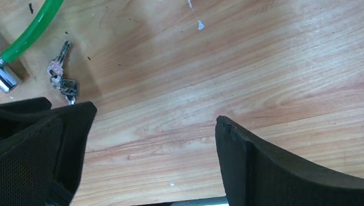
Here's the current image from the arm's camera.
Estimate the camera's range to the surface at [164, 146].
25.8 centimetres
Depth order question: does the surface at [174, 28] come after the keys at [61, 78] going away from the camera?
nope
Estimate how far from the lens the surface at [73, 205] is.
32.0 centimetres
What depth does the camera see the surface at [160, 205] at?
28.7 centimetres
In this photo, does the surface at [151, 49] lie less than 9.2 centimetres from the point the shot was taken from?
nope
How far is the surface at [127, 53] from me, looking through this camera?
23.3 centimetres
